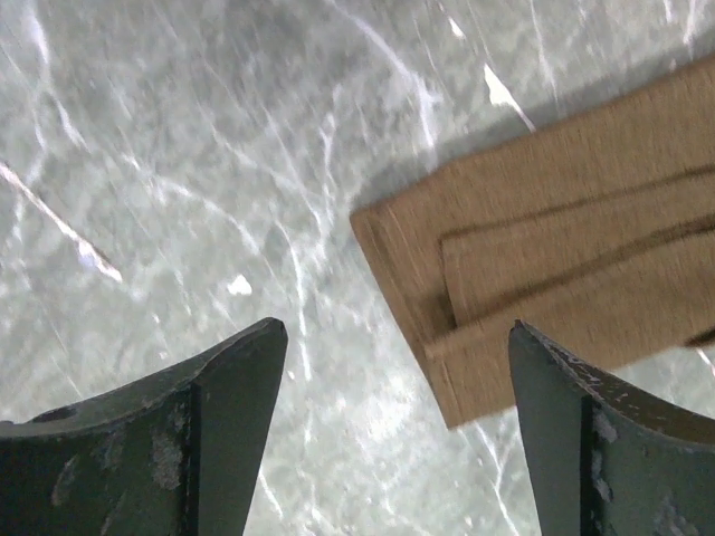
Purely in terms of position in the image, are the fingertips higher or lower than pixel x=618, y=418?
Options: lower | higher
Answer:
higher
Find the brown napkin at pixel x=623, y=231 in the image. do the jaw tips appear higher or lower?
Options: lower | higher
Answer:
lower
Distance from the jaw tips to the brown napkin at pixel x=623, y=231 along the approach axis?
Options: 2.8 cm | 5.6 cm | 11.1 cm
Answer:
11.1 cm
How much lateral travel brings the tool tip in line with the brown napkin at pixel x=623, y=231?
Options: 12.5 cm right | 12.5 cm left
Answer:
12.5 cm right
